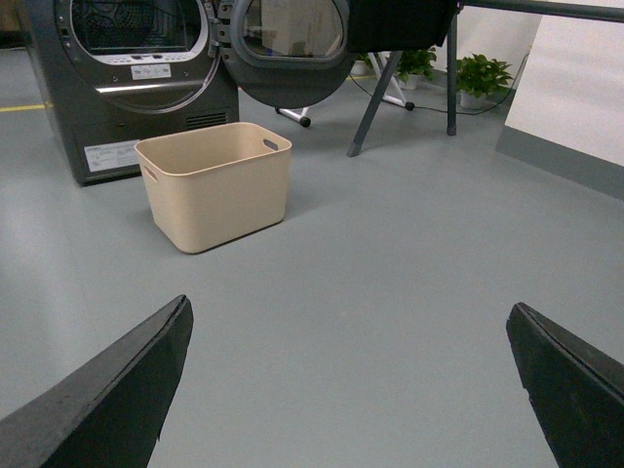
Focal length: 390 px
Where in the image do you see a beige tub, and how far from the camera (in cm)? (x=216, y=179), 97.6 cm
What distance is the surface at (x=588, y=454) from the camera at, in cm? 7.4 cm
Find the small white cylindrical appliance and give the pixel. not in view
Quick one: depth of the surface at (x=81, y=51), in cm? 111.8 cm
